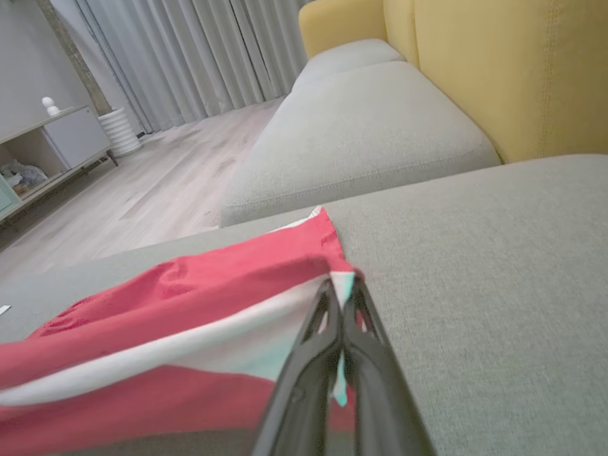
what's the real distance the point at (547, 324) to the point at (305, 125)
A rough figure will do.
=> 0.77 meters
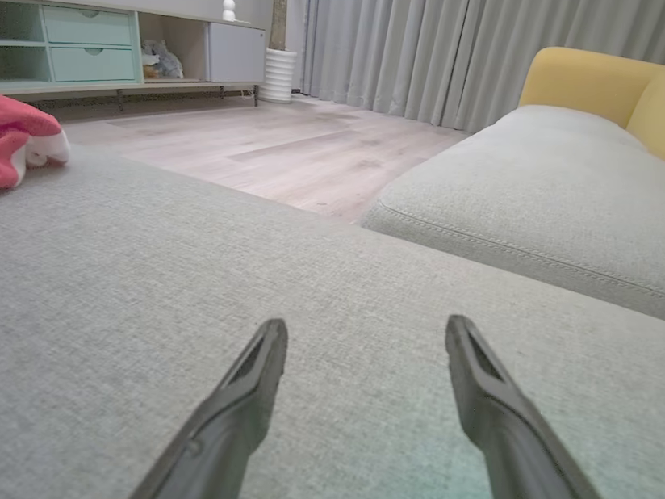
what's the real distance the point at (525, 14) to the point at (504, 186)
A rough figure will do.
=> 3.15 meters
